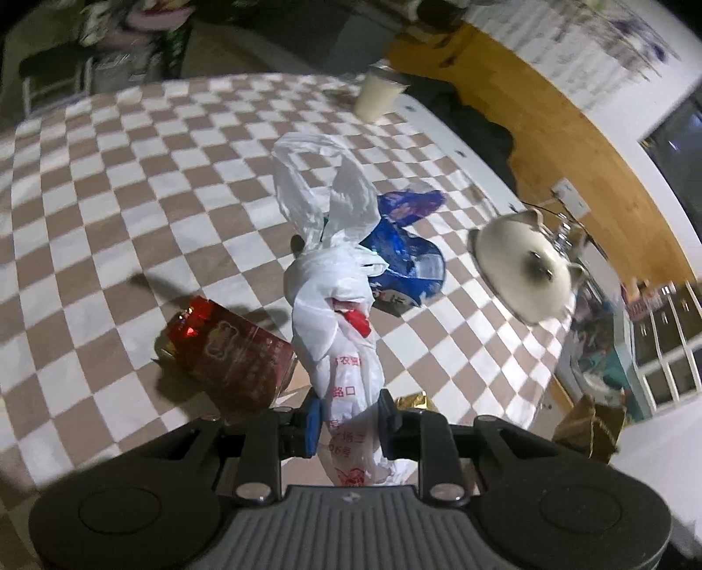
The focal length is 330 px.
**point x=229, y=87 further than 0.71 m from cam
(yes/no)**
no

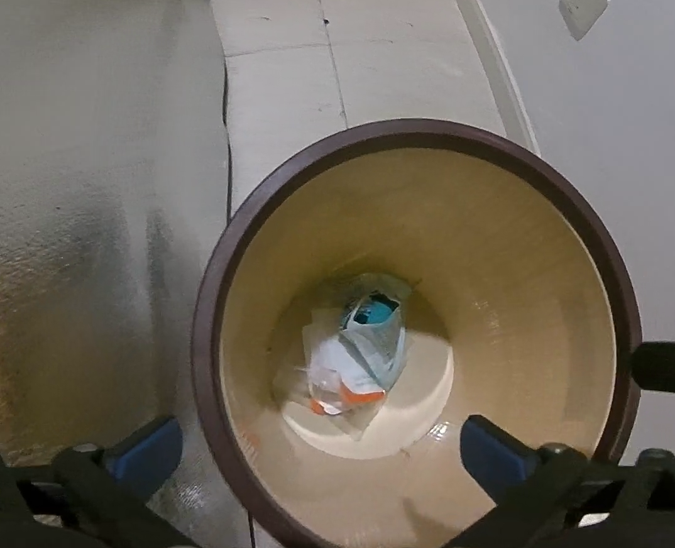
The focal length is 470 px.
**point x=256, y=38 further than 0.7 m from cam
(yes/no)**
yes

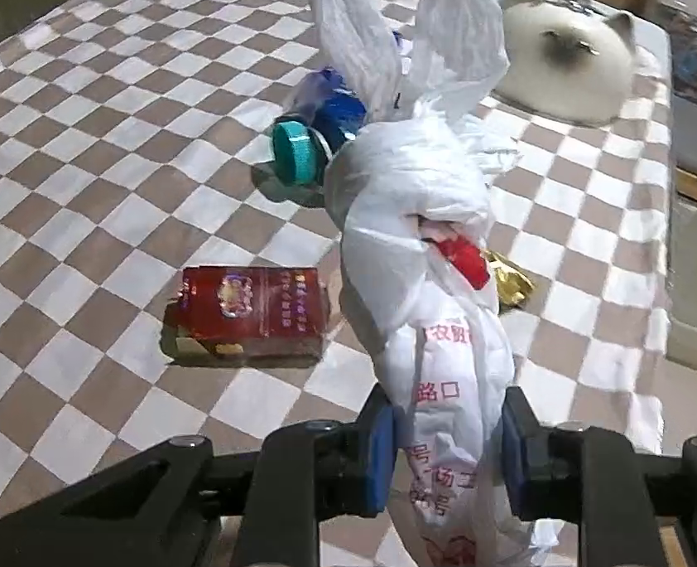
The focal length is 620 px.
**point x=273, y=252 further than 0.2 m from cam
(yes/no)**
yes

